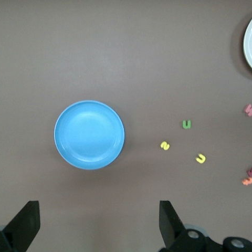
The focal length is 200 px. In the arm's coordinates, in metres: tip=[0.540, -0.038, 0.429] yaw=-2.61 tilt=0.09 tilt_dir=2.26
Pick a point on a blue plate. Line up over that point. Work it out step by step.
Blue plate: pixel (89, 135)
Going straight down, the gripper lands at: (107, 123)
Gap right in the image ≈ -0.052 m
Gap up in the image ≈ -0.032 m
Image right, in the arm's axes = (cos(yaw), sin(yaw)) = (cos(-2.61), sin(-2.61)) = (-0.862, -0.507)
Image up, in the arm's axes = (-sin(yaw), cos(yaw)) = (0.507, -0.862)
Move = gap right × image right + gap up × image up = -0.052 × (-0.862, -0.507) + (-0.032) × (0.507, -0.862) = (0.029, 0.054) m
Target = tip + move = (0.540, -0.038) + (0.029, 0.054) = (0.569, 0.016) m
Length of the move = √(0.029² + 0.054²) = 0.061 m
Already lined up (within 0.02 m)? 0.061 ≥ 0.02, so no
